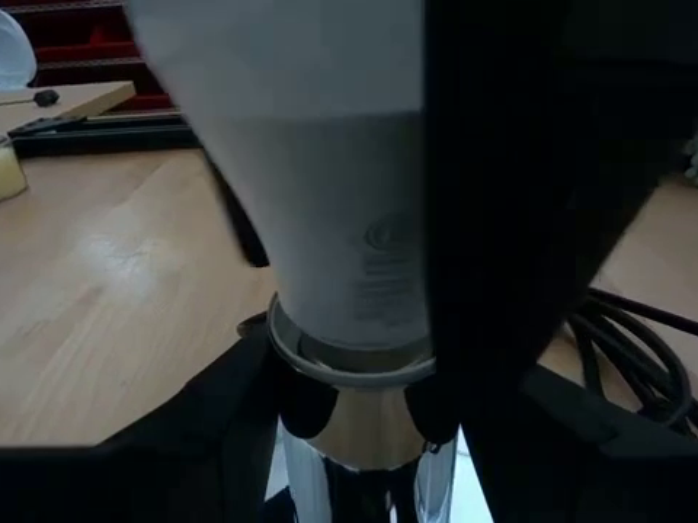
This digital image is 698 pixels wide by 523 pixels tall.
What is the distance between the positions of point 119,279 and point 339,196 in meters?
0.24

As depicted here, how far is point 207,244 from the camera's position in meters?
0.29

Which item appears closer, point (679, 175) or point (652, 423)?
point (652, 423)

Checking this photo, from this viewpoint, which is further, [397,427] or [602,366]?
[602,366]

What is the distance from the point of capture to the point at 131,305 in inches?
9.26

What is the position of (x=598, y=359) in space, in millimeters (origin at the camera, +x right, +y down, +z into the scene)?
(94, 37, 182)

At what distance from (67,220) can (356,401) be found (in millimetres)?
333

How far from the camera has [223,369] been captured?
8.0 centimetres

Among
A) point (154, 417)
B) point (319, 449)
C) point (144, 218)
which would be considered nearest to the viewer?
point (154, 417)

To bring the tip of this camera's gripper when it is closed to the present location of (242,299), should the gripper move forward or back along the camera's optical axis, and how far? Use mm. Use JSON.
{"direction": "forward", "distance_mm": 129}

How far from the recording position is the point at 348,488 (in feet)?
0.29

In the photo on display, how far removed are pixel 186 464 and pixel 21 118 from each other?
0.77 m

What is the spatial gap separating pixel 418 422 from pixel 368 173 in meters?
0.05

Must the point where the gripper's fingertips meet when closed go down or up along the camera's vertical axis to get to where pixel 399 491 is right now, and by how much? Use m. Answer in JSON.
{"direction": "down", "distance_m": 0.023}

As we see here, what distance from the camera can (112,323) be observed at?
0.22 metres

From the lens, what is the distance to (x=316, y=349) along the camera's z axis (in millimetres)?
81

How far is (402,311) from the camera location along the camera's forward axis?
7.3 centimetres

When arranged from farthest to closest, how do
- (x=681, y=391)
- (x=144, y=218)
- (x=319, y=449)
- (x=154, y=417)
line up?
(x=144, y=218), (x=681, y=391), (x=319, y=449), (x=154, y=417)

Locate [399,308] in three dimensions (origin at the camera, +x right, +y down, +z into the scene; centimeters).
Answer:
(0.8, 0.7, 7.3)

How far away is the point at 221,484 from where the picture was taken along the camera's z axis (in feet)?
0.20

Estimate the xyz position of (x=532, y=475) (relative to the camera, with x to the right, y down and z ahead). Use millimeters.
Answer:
(28, 33, 72)

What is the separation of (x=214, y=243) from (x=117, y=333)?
0.10 metres

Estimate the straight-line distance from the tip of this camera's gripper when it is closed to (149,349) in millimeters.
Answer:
135

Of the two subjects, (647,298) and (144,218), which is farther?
(144,218)

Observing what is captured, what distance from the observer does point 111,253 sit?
0.29m

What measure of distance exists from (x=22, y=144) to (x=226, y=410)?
53.1cm

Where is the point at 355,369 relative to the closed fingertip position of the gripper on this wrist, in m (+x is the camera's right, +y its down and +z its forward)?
(-0.003, -0.002, -0.032)
